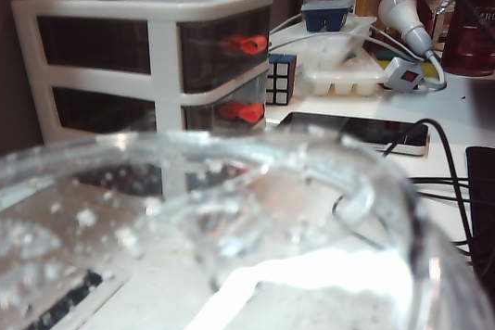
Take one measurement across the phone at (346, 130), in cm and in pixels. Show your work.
Real span ≈ 16.2 cm
Endpoints: (280, 122), (428, 141)
Apparent span = sqrt((428 - 280)^2 + (141 - 122)^2) = 149 px
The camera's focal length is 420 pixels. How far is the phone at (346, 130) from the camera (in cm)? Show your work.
Depth = focal length * real span / apparent span = 420 * 16.2 / 149 = 45.7 cm
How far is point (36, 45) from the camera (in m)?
0.32
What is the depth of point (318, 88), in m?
0.62
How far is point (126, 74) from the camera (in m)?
0.29
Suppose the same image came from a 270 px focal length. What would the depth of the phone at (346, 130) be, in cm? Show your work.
Depth = focal length * real span / apparent span = 270 * 16.2 / 149 = 29.4 cm
